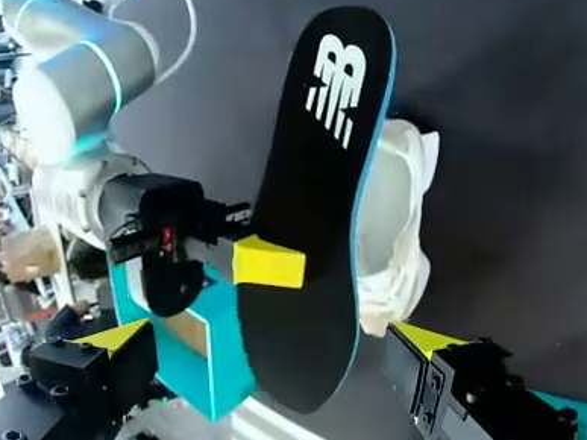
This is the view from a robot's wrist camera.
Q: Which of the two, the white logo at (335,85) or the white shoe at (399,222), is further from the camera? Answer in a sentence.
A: The white shoe is more distant.
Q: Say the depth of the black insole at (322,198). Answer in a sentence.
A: It's roughly 16.5 cm from the lens.
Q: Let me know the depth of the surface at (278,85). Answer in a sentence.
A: The surface at (278,85) sits about 47.1 cm away.
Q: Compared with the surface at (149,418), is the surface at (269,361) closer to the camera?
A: yes
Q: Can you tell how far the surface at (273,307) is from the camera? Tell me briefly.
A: Somewhere near 19.8 cm.
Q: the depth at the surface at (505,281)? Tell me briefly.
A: Close to 34.7 cm.
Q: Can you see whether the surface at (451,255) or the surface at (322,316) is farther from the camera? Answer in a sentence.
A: It's the surface at (451,255).
